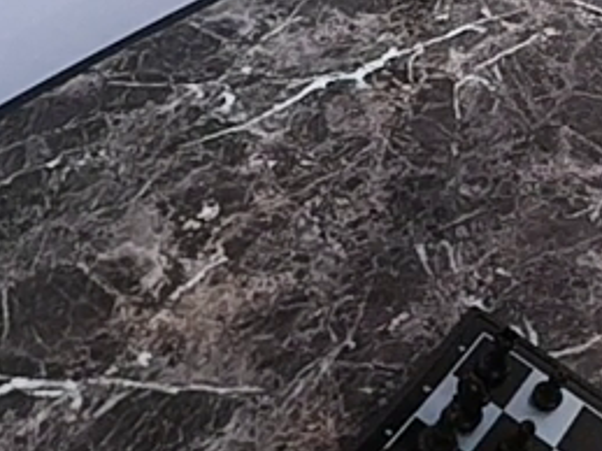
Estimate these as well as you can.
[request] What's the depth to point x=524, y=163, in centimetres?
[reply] 52.2 centimetres
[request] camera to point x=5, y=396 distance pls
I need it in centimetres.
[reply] 37.8 centimetres
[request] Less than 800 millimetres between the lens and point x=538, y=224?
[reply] yes
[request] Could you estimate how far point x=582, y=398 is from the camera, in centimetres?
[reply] 38.3 centimetres
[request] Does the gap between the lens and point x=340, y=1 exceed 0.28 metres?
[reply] yes
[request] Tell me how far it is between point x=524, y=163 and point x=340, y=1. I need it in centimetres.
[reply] 22.1 centimetres
